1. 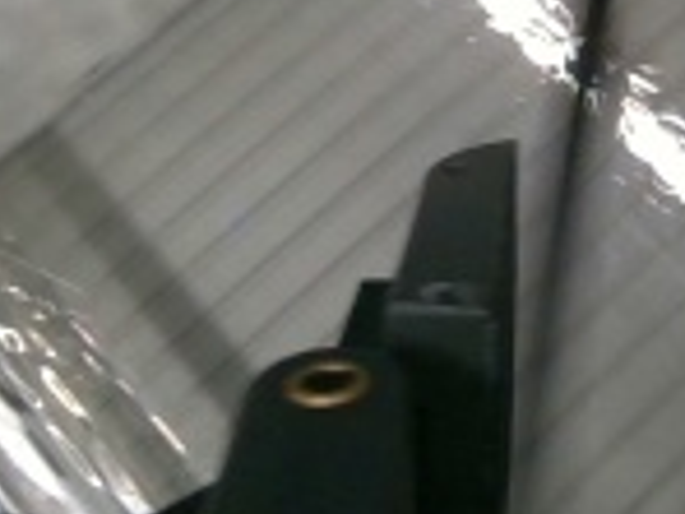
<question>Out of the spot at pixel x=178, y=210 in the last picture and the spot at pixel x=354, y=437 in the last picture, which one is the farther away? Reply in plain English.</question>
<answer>The farther one is the spot at pixel x=178, y=210 in the last picture.</answer>
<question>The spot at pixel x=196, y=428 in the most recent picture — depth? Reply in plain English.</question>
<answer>I'd estimate 20.4 centimetres.</answer>
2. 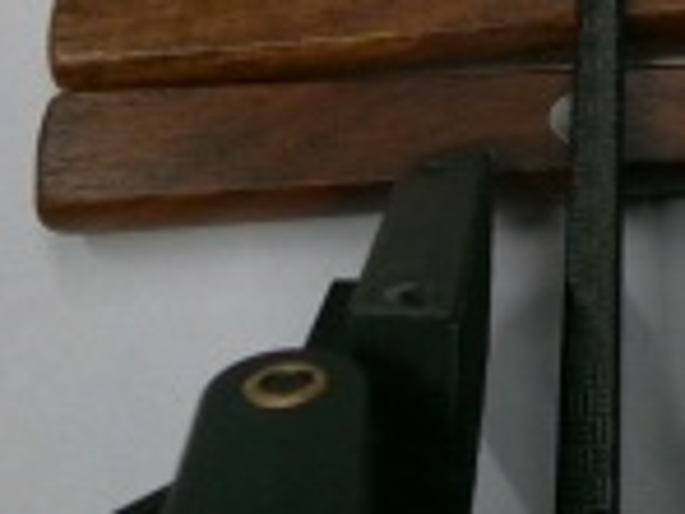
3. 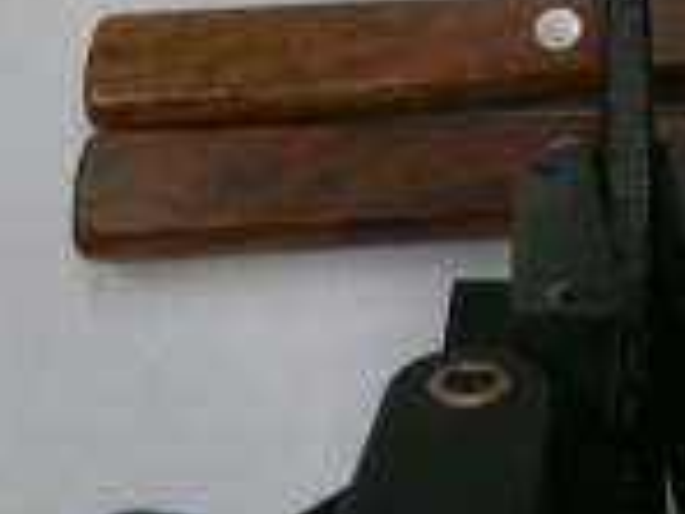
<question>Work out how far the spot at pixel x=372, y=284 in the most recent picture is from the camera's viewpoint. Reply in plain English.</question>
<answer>Its depth is about 12.7 centimetres.</answer>
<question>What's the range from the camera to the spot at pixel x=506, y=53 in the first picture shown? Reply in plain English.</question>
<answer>20.5 centimetres, roughly.</answer>
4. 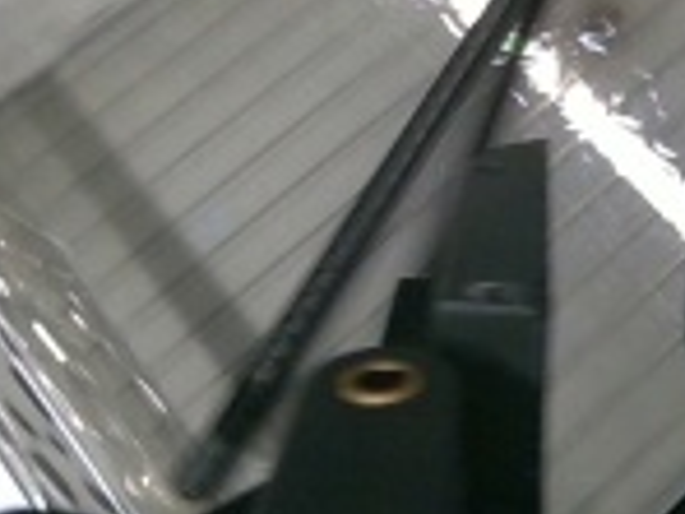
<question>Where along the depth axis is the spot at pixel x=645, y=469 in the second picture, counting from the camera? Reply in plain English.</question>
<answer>About 10.3 centimetres from the camera.</answer>
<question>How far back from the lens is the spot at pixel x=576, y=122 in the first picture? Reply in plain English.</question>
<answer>19.8 centimetres or so.</answer>
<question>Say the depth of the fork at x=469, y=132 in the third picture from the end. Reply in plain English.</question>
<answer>10.6 centimetres.</answer>
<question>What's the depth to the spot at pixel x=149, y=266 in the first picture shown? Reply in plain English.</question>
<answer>Roughly 21.5 centimetres.</answer>
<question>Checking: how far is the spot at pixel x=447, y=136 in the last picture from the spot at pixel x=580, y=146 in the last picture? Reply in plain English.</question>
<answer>Roughly 2.7 centimetres.</answer>
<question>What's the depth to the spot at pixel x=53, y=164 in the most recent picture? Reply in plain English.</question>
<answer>I'd say 21.9 centimetres.</answer>
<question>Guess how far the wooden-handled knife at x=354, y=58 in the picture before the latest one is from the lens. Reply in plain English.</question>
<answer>Depth: 12.5 centimetres.</answer>
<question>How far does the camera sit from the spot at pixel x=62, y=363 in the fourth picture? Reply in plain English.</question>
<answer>About 20.7 centimetres.</answer>
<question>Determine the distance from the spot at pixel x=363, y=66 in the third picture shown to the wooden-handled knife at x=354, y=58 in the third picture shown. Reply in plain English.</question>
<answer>I get 0.2 centimetres.</answer>
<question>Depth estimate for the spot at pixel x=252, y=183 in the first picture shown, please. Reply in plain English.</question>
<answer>Somewhere near 21.3 centimetres.</answer>
